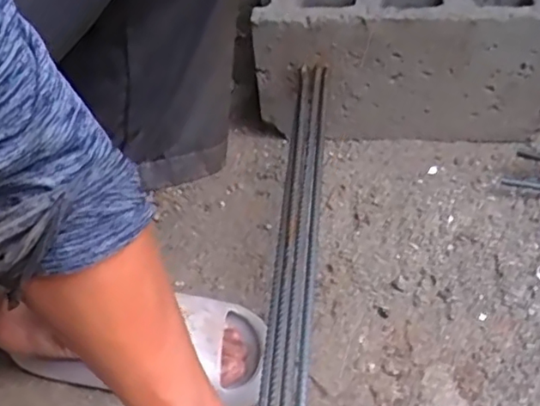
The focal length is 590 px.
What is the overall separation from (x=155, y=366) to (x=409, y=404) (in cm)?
32.4

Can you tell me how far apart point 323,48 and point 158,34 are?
33.9cm

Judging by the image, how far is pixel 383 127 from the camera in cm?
81.0

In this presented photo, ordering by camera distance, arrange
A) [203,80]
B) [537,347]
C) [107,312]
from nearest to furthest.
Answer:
[107,312], [203,80], [537,347]

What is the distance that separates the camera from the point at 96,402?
0.599m

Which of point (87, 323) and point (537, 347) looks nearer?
point (87, 323)

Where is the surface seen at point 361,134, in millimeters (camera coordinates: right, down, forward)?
(126, -94, 819)

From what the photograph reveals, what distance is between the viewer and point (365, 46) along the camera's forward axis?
70.4 centimetres

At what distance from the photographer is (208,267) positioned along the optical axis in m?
0.722

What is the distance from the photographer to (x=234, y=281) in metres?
0.708

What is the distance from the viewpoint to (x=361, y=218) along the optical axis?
741mm

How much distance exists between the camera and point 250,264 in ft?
2.361

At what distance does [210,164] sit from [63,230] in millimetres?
210

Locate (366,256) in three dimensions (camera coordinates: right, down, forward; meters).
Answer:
(0.116, 0.065, 0.707)

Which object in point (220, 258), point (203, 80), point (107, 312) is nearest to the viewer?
point (107, 312)

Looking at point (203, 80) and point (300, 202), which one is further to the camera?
point (300, 202)

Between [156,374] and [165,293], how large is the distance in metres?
0.051

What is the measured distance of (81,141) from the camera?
30.2 centimetres

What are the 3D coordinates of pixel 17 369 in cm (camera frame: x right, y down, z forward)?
(-26.4, 17.4, 62.3)

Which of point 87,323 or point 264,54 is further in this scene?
point 264,54

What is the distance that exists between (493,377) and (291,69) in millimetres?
430

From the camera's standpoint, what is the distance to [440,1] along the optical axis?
0.686m

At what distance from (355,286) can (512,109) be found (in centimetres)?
31.1
